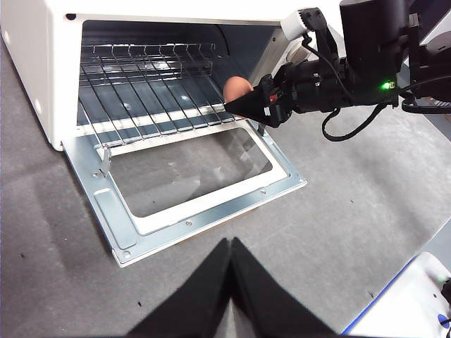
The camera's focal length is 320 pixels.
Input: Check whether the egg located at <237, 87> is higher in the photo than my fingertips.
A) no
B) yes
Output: B)
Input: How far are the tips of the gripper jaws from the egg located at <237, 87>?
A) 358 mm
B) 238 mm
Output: A)
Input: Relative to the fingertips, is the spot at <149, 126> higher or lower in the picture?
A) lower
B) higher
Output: B)
